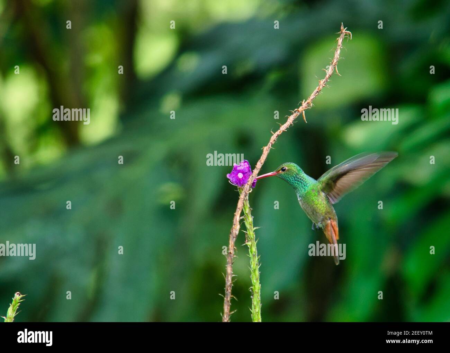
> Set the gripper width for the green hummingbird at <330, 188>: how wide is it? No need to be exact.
4 inches
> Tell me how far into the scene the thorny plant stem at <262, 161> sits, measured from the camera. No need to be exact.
19 inches
